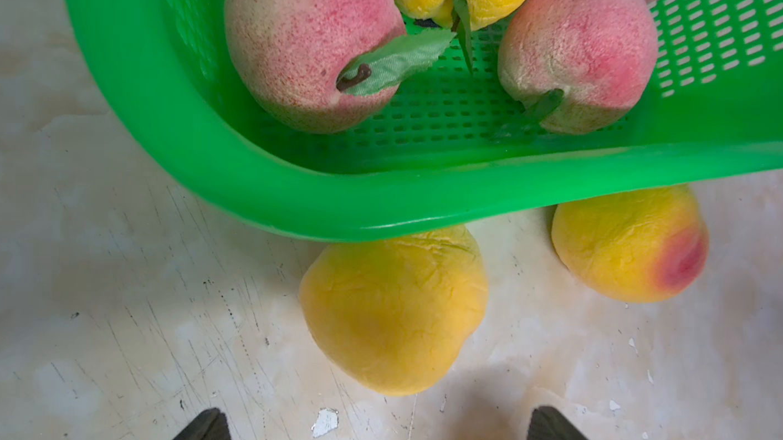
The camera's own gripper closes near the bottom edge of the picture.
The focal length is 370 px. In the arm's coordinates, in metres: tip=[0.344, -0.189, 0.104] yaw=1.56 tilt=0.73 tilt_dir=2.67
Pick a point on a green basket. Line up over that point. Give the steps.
Green basket: at (741, 107)
Spot straight below the gripper: (304, 366)
Offset right in the image: about 0.272 m
Offset up in the image: about 0.144 m
Image right, in the arm's axes = (cos(yaw), sin(yaw)) = (cos(1.56), sin(1.56)) = (0.011, 1.000)
Image up, in the arm's axes = (-sin(yaw), cos(yaw)) = (-1.000, 0.011)
Move = offset right * image right + offset up * image up = 0.272 * (0.011, 1.000) + 0.144 * (-1.000, 0.011) = (-0.141, 0.274) m
Goal = tip + move = (0.344, -0.189) + (-0.141, 0.274) = (0.203, 0.085) m
Length of the move = sqrt((-0.141)^2 + 0.274^2) = 0.308 m
Lined up to begin with (within 0.02 m)? 0.308 >= 0.02, so no
